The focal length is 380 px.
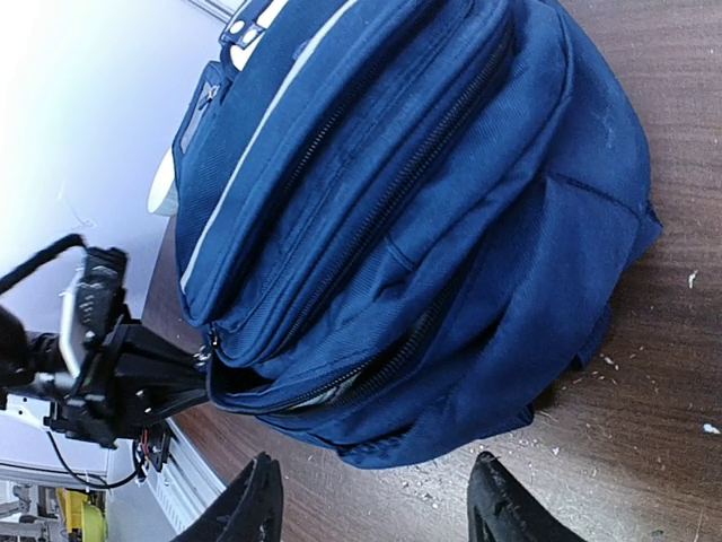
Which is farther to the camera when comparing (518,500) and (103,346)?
(103,346)

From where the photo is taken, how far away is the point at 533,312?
0.119m

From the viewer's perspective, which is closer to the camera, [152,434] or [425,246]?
[425,246]

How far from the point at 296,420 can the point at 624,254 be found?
14.7cm

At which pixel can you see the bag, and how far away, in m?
(429, 204), 0.123 m

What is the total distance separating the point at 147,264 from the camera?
0.643 m

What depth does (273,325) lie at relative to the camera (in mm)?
149

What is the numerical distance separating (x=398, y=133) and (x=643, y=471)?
0.177m

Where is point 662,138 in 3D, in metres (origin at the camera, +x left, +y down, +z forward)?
(-0.158, -0.070, 0.153)

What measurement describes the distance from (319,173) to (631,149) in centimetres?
12.7

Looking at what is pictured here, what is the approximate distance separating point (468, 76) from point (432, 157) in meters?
0.030

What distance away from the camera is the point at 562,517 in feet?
0.459

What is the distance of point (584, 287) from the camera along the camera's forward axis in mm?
120

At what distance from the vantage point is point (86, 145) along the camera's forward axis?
53.3cm

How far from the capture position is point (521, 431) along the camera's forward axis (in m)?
0.169

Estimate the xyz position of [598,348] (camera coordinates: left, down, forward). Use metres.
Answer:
(-0.110, 0.038, 0.156)

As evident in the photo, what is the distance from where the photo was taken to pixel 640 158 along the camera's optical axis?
0.128 metres

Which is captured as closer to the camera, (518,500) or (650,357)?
(518,500)
